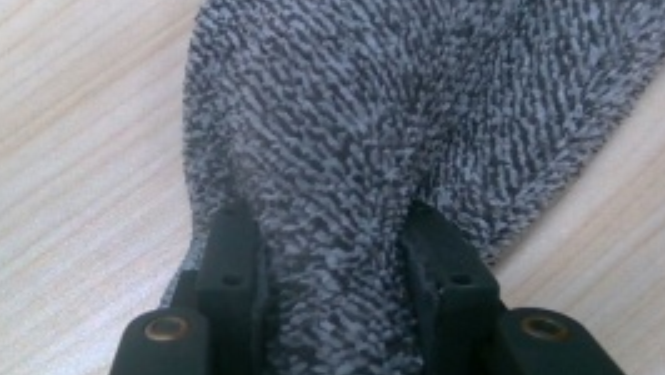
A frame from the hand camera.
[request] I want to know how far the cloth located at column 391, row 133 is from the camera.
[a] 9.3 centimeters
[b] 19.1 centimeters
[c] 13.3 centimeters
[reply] [a] 9.3 centimeters
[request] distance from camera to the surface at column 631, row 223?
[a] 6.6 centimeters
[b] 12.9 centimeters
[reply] [b] 12.9 centimeters
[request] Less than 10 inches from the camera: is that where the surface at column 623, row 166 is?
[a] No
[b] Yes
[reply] [b] Yes
